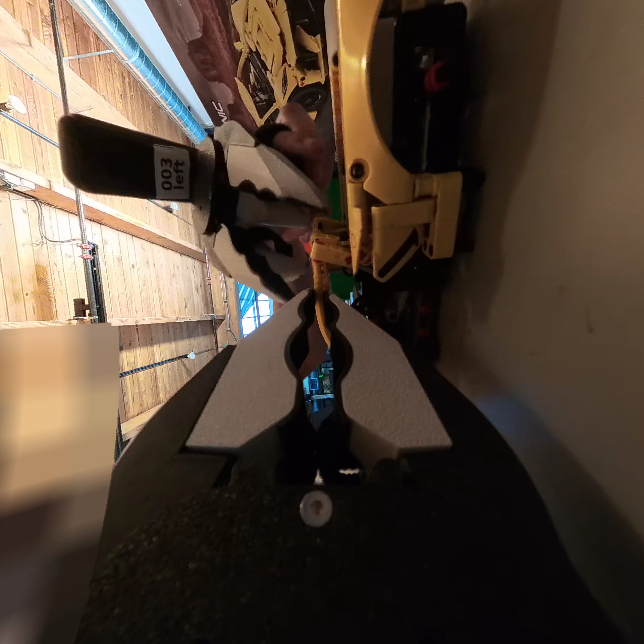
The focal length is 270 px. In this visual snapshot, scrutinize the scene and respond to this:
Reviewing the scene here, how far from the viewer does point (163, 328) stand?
4167 mm

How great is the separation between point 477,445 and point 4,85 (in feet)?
13.875

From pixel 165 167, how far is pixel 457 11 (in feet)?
0.683

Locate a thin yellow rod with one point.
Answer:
(322, 313)

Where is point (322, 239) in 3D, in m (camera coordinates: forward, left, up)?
(0.131, 0.000, 0.040)

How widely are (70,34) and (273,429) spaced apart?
5.223 meters

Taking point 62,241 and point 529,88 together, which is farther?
point 62,241

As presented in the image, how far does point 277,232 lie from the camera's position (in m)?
0.237

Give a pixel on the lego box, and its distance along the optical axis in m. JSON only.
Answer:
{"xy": [272, 63], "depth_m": 0.411}

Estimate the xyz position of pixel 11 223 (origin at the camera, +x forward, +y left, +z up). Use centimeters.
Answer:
(233.3, 268.1, 85.0)

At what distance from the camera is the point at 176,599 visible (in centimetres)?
4.0

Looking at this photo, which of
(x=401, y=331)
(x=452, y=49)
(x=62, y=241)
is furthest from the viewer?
(x=62, y=241)

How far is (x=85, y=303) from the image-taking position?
264.8 centimetres

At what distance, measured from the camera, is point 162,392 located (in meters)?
4.035

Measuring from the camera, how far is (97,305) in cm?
260.6

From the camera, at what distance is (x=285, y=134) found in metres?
0.189

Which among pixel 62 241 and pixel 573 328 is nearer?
pixel 573 328

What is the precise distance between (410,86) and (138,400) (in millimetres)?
4407

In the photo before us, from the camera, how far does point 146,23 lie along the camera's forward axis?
10.937 feet

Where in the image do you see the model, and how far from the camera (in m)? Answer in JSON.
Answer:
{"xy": [382, 173], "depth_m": 0.096}
